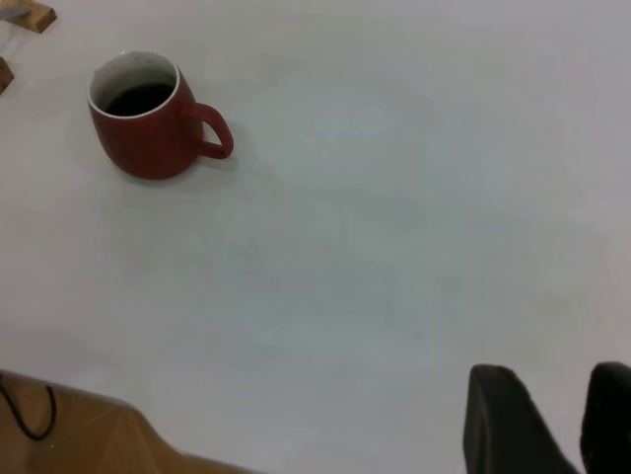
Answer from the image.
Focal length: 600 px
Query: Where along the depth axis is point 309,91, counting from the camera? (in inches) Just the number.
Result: 24.8
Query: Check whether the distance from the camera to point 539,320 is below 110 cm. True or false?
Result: True.
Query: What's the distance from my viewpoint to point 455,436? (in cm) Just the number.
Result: 45.4
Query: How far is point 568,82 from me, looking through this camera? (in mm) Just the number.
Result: 634
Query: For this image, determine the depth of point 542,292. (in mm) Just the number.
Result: 513
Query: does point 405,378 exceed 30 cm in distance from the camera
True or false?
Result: True.
